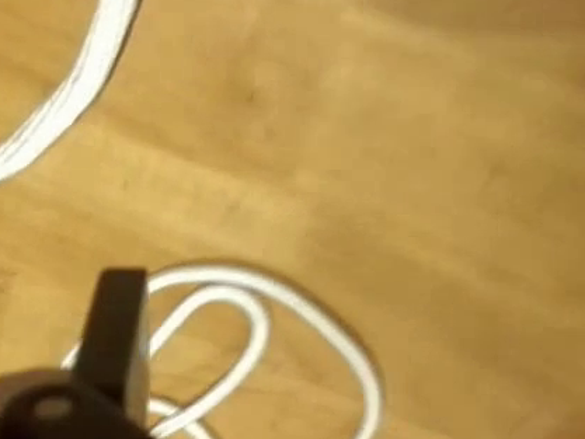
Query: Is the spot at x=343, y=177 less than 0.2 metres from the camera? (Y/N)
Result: N
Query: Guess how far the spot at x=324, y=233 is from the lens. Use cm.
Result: around 39.8 centimetres
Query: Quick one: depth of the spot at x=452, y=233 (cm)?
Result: around 38.8 centimetres
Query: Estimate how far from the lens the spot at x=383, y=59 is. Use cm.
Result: around 36.2 centimetres
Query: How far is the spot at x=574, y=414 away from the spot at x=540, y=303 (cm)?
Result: around 5.1 centimetres
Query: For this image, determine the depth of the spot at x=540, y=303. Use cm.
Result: around 39.4 centimetres
